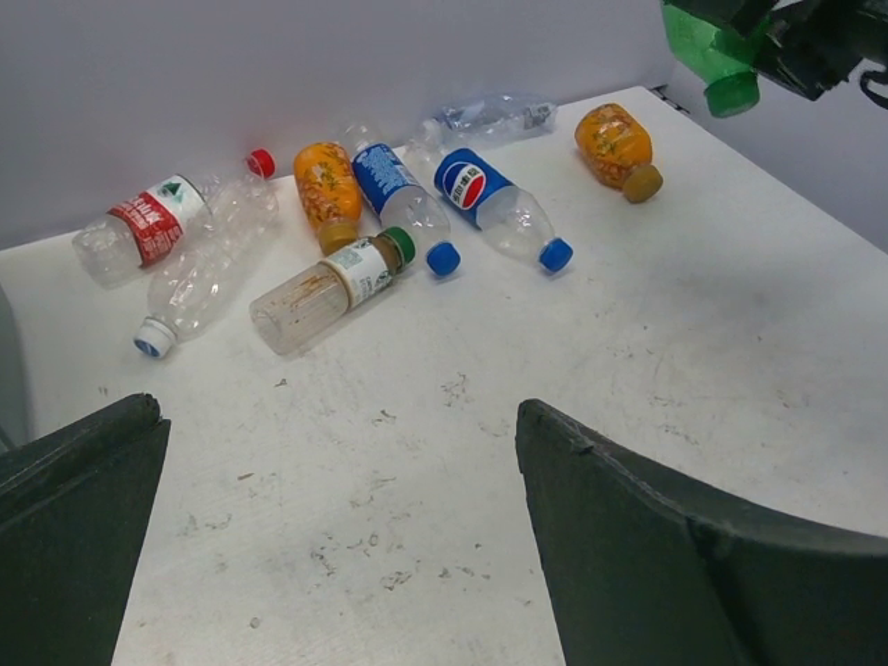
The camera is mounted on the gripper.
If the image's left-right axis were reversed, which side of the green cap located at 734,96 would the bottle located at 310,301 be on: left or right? Right
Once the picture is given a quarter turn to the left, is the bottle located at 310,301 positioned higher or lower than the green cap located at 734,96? Lower
